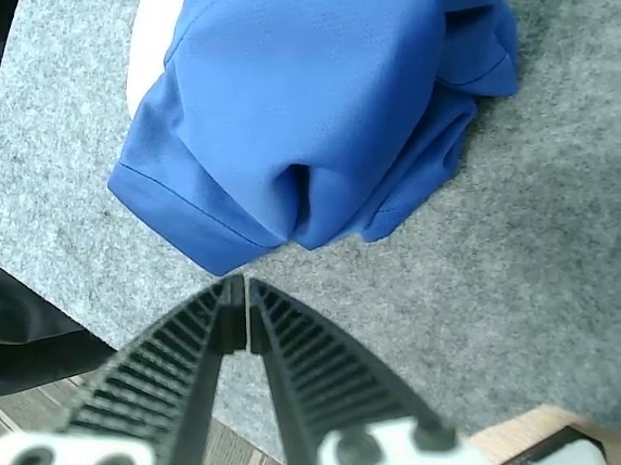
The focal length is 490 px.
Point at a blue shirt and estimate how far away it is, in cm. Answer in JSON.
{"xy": [328, 85], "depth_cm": 14.7}
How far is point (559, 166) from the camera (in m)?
0.209
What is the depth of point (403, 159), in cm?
20.4
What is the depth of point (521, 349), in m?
0.209
